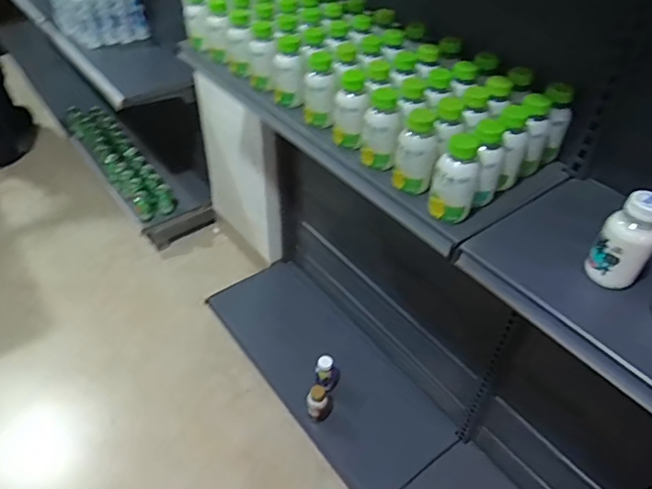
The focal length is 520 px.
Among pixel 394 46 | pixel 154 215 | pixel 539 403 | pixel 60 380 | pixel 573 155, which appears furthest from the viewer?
pixel 154 215

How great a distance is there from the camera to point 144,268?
2.012 m

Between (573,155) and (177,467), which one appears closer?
(573,155)

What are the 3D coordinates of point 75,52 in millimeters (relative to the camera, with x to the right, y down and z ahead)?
(-1029, -788, 2097)

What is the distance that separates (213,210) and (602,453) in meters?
1.737

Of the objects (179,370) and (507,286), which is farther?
(179,370)

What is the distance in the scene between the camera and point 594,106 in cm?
81.4

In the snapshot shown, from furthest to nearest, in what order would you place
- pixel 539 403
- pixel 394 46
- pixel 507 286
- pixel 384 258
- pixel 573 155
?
1. pixel 384 258
2. pixel 539 403
3. pixel 394 46
4. pixel 573 155
5. pixel 507 286

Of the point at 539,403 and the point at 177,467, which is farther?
the point at 177,467

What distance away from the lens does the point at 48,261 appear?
6.304ft

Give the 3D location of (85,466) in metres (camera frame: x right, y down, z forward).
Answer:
(-0.725, 0.670, 1.540)

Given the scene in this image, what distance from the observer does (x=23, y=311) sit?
179.9 cm

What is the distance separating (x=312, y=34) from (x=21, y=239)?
1.589m

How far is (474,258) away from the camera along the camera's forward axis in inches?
28.83

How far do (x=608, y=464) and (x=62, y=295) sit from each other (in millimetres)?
1765

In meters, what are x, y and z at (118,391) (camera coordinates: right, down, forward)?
(-0.682, 0.481, 1.676)

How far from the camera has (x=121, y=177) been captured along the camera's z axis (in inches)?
86.42

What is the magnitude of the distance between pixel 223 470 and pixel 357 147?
1.143 meters

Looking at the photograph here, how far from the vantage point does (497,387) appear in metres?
1.372

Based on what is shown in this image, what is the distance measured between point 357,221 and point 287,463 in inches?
29.48

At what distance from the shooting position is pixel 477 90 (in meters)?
0.853

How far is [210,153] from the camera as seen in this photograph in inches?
79.43

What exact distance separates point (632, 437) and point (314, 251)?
3.538 feet
